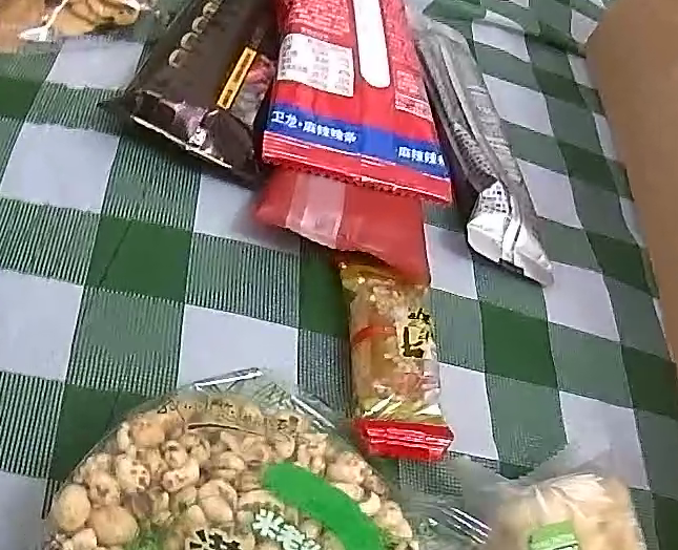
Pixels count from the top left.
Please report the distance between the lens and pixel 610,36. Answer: 394 millimeters.
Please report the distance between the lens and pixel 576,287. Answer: 286 millimeters.
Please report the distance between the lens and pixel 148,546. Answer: 131 millimeters.
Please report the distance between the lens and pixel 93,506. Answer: 132 millimeters.
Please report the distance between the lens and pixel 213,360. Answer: 206 millimeters.
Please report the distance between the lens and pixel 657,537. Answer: 229 millimeters.
